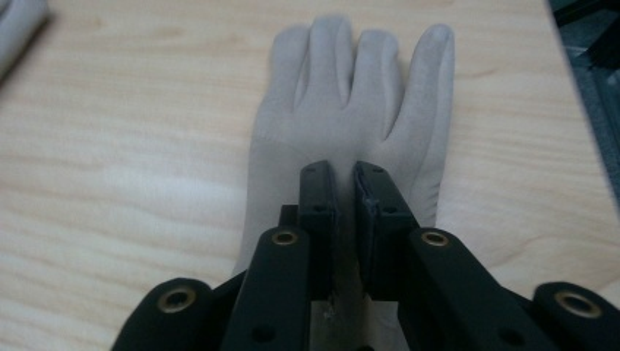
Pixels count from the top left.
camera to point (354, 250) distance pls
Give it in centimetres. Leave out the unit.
9.4
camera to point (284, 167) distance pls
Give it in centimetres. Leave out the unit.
12.3
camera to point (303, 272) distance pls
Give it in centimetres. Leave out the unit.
6.0
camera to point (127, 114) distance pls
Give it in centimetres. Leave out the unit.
15.7
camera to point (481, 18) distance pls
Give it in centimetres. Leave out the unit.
20.1
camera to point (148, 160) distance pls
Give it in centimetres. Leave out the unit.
14.4
